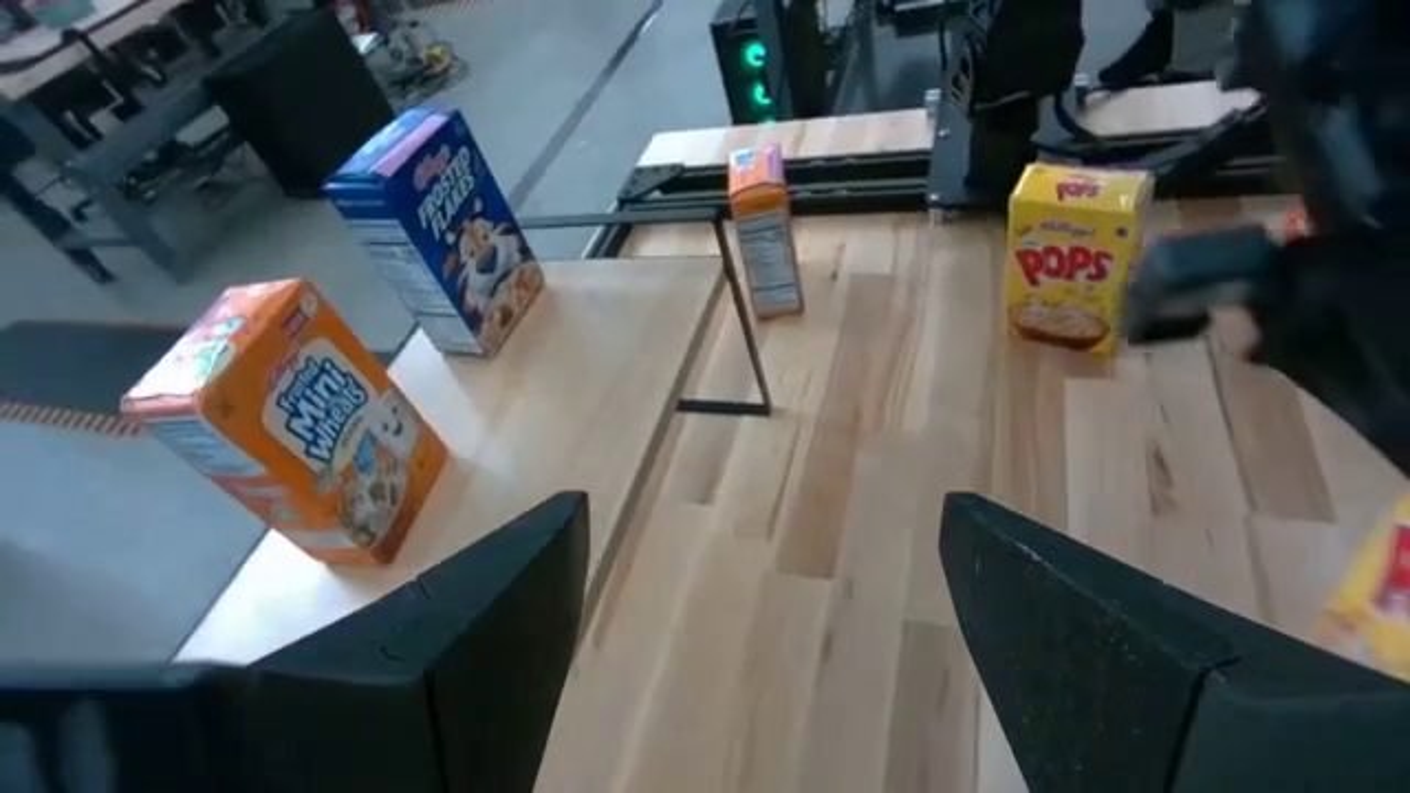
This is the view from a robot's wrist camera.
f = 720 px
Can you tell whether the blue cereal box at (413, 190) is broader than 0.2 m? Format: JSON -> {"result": false}
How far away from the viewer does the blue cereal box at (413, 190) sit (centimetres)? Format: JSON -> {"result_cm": 35.8}
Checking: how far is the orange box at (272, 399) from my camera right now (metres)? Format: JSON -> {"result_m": 0.283}
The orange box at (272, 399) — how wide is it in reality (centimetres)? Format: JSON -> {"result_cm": 8.2}
